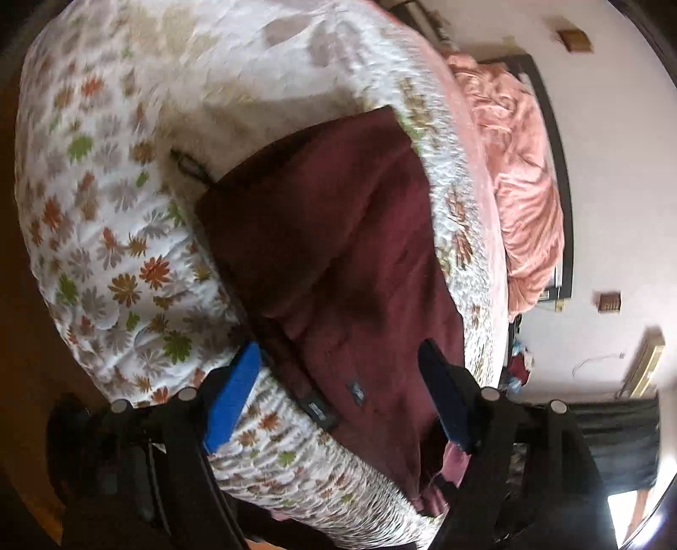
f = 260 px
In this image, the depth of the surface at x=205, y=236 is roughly 0.11 m.
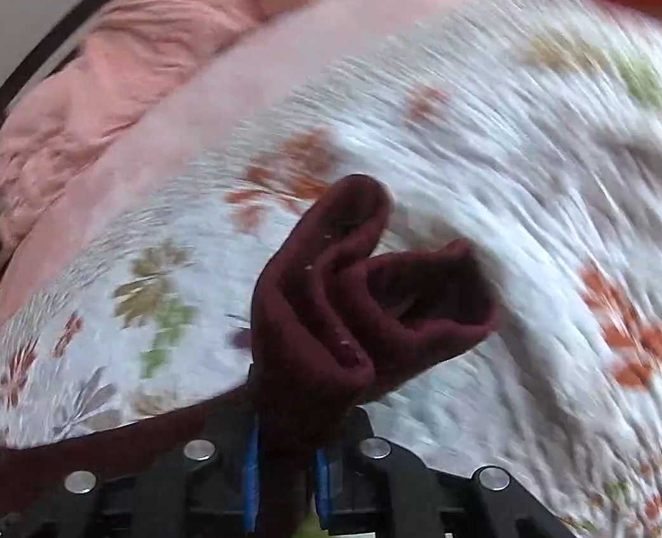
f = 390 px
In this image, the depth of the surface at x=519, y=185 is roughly 0.29 m.
